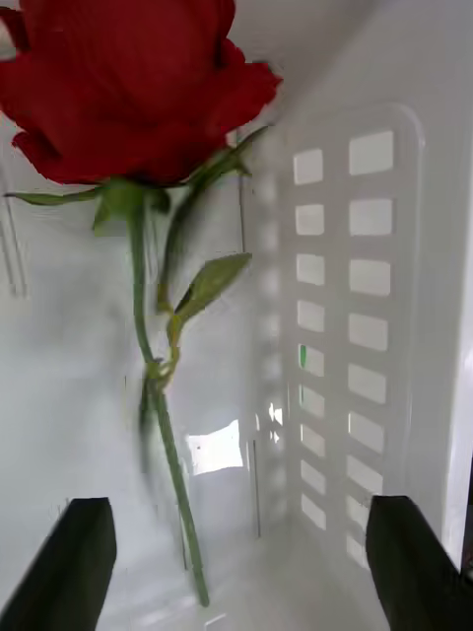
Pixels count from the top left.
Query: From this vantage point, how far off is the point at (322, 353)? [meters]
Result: 0.198
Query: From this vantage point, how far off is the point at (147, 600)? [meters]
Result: 0.225
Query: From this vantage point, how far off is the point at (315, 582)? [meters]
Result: 0.233
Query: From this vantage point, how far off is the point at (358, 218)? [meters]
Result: 0.163
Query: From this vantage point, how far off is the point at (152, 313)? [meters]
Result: 0.190
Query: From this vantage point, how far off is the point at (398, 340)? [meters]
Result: 0.161
